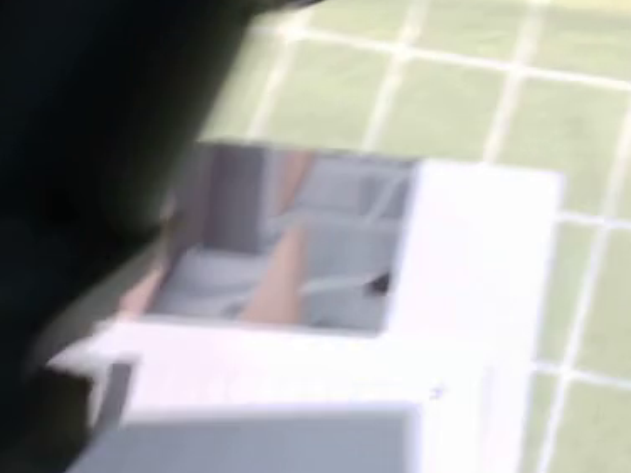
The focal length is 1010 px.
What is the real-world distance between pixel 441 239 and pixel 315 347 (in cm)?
5.7

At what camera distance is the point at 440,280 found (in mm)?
340

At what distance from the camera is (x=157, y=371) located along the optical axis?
340 millimetres

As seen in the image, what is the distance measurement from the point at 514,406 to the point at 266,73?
0.516 ft

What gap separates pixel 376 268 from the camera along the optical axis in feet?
1.133

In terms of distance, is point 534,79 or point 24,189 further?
point 534,79

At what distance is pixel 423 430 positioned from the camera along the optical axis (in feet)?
1.037

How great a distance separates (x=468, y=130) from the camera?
1.204 ft

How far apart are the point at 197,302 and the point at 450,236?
0.293 feet

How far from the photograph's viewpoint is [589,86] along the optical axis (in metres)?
0.367

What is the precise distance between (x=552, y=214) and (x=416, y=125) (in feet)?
0.199

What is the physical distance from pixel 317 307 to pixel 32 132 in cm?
20.9

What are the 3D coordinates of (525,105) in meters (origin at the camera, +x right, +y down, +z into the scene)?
(0.075, -0.047, 0.368)

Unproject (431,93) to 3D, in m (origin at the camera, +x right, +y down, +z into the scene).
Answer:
(0.043, -0.053, 0.376)

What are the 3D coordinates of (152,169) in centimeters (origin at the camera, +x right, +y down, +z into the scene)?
(-2.5, -1.0, 15.4)

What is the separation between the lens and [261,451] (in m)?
0.323

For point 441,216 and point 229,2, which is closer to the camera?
point 229,2

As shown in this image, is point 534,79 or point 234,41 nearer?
point 234,41

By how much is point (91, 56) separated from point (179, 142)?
0.021m

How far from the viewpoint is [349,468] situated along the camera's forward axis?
31.5cm

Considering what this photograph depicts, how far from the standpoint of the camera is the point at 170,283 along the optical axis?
353mm
